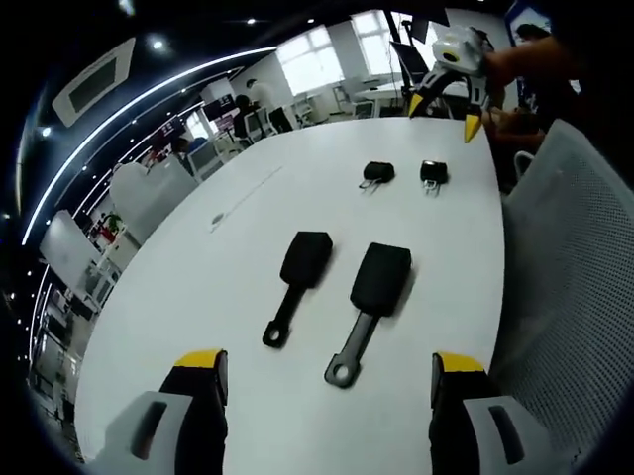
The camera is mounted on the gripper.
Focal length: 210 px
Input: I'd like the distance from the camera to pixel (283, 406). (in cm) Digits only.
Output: 17.2
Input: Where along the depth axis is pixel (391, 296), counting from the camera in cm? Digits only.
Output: 19.8
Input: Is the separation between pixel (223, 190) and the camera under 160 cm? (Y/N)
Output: Y
